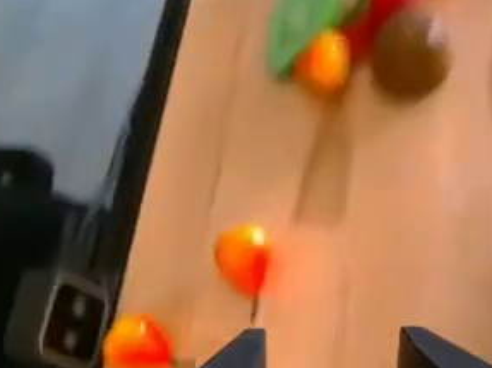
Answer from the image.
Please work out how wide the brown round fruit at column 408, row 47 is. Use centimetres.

I'd estimate 4.5cm.

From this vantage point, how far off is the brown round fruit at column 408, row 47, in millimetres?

I'd say 317mm.

